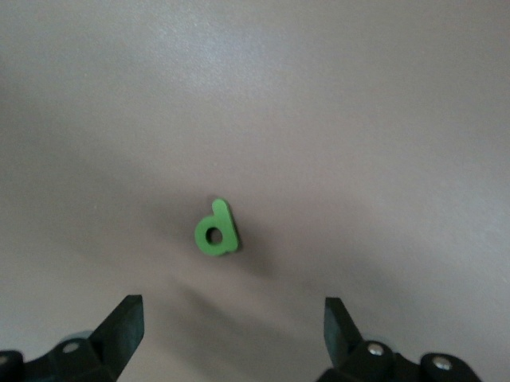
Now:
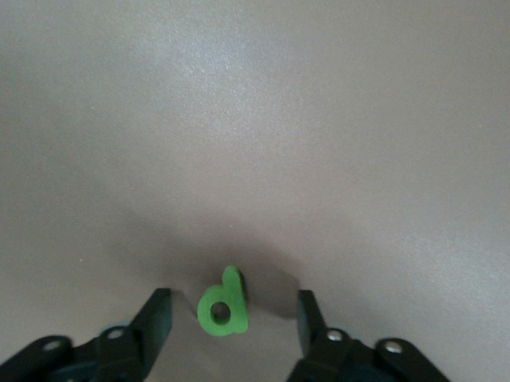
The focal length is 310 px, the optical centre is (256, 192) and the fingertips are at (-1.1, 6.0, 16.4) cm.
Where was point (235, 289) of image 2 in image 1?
[224, 215]
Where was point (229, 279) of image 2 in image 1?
[218, 208]
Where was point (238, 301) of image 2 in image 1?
[227, 225]
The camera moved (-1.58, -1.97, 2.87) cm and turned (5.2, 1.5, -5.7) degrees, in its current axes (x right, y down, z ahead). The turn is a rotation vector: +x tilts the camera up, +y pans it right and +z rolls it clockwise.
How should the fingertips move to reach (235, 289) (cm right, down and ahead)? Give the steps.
Match in image 1: (224, 215)
Lens distortion: small
Without the rotation = (224, 215) rotated by (-5.2, -1.5, 5.7) degrees = (212, 240)
Parallax in y = 240 − 289 = -49 px
Pixels from centre = 240 − 192 = 48 px
Depth = (focal length × move down − pixels from centre × move ahead) / parallax = (310 × (-1.97) − 48 × 2.87) / (-49) = (-610.7 − 137.76) / (-49) = -748.46 / (-49) = 15.3 cm
Right of the camera = (x − centre x) × depth / focal length = (235 − 256) × 15.3 / 310 = -1.0 cm
Down from the camera = (y − centre y) × depth / focal length = (289 − 192) × 15.3 / 310 = 4.8 cm
Offset = (right, down, depth) − fingertips = (-1.0, 4.8, 15.3) − (-1.1, 6.0, 16.4) = (0.1, -1.2, -1.1) cm
Between the fingers? maybe
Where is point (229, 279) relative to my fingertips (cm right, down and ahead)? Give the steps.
Match in image 1: (218, 208)
Lens distortion: small
Without the rotation = (218, 208) rotated by (-5.2, -1.5, 5.7) degrees = (207, 232)
Parallax in y = 232 − 279 = -47 px
Pixels from centre = 232 − 192 = 40 px
Depth = (focal length × move down − pixels from centre × move ahead) / parallax = (310 × (-1.97) − 40 × 2.87) / (-47) = (-610.7 − 114.8) / (-47) = -725.5 / (-47) = 15.4 cm
Right of the camera = (x − centre x) × depth / focal length = (229 − 256) × 15.4 / 310 = -1.3 cm
Down from the camera = (y − centre y) × depth / focal length = (279 − 192) × 15.4 / 310 = 4.3 cm
Offset = (right, down, depth) − fingertips = (-1.3, 4.3, 15.4) − (-1.1, 6.0, 16.4) = (-0.2, -1.7, -1.0) cm
Between the fingers? maybe
